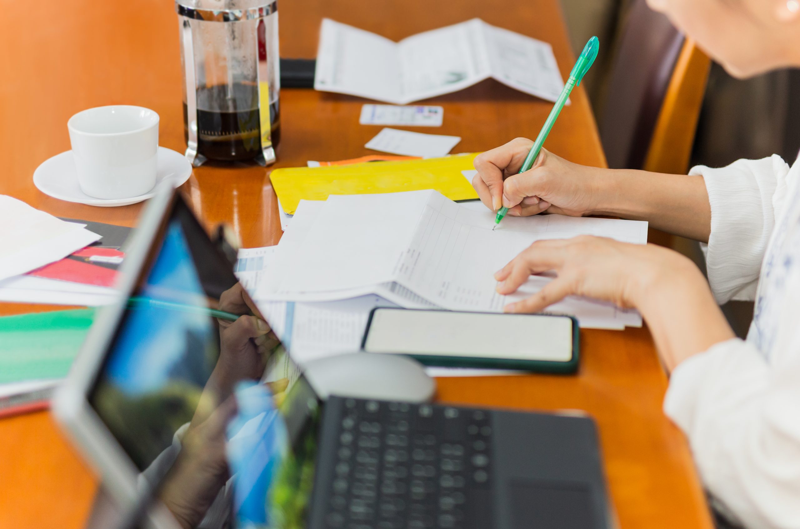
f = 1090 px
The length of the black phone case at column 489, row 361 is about 137 mm.
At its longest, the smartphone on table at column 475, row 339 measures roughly 139 mm.
